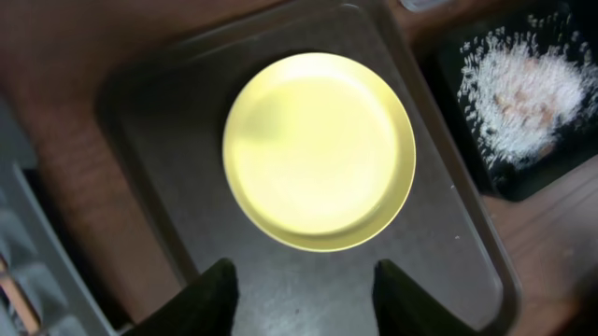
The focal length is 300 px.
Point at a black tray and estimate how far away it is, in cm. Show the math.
Position in the image: (164, 101)
Opposite edges: (174, 266), (450, 137)
Apparent size = sqrt((450 - 174)**2 + (266 - 137)**2) = 305 px
Actual size ~ 30.1 cm
Depth = focal length * actual size / apparent size = 300 * 30.1 / 305 = 29.6 cm
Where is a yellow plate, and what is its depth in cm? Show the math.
Position in the image: (319, 147)
Opposite edges: (319, 53), (319, 250)
Apparent size = 250 - 53 = 197 px
Actual size ~ 19.3 cm
Depth = focal length * actual size / apparent size = 300 * 19.3 / 197 = 29.4 cm
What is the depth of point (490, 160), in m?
0.35
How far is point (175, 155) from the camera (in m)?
0.27
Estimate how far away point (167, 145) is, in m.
0.27
